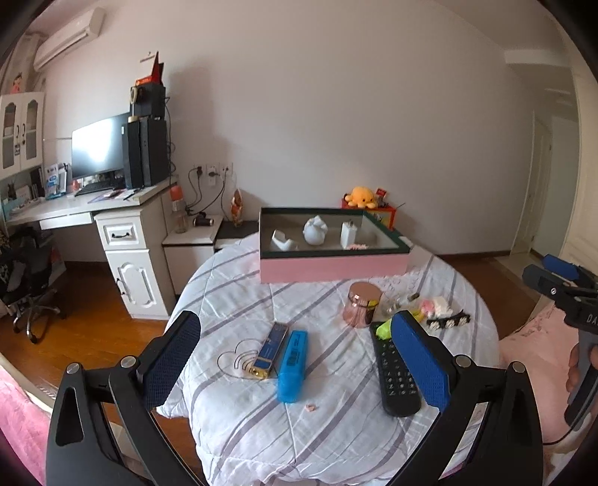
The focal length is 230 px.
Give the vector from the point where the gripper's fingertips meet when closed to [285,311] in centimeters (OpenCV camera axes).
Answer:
(-1.1, 5.9, 19.0)

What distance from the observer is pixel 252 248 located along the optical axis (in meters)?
0.490

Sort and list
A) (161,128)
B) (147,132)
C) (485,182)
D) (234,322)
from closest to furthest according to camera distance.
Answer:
(234,322) < (147,132) < (161,128) < (485,182)

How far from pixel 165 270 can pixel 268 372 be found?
1144 millimetres

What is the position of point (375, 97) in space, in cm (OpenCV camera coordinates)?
(55.8, -100.7, 125.8)

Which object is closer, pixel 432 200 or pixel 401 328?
pixel 401 328

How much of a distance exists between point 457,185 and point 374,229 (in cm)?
172.6

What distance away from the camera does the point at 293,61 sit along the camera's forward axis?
43.41 inches

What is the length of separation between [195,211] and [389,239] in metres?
1.292

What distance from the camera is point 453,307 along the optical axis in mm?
320

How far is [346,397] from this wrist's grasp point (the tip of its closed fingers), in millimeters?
148

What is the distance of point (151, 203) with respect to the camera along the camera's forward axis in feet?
3.132

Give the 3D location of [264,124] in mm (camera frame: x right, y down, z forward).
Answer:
(-176, -740, 1262)

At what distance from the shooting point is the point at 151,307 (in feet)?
3.574

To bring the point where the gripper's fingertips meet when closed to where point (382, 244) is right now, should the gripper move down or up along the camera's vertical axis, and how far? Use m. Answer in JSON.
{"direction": "up", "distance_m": 0.038}

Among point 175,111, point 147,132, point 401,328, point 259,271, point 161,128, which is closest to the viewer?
point 401,328

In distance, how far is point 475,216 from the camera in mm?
1787

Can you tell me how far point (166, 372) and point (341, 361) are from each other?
221 millimetres

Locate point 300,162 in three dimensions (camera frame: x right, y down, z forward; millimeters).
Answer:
(47, -528, 1397)

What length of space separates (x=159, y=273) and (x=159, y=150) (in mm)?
675

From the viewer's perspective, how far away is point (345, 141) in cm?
137.4

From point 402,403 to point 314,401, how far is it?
9.0 centimetres

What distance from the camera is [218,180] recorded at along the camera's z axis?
1.356m

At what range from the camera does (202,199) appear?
4.563ft

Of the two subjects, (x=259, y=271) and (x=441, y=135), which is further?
(x=441, y=135)

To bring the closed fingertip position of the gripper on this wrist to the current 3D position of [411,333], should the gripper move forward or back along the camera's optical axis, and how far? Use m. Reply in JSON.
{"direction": "back", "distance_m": 0.045}

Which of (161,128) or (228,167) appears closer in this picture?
(161,128)
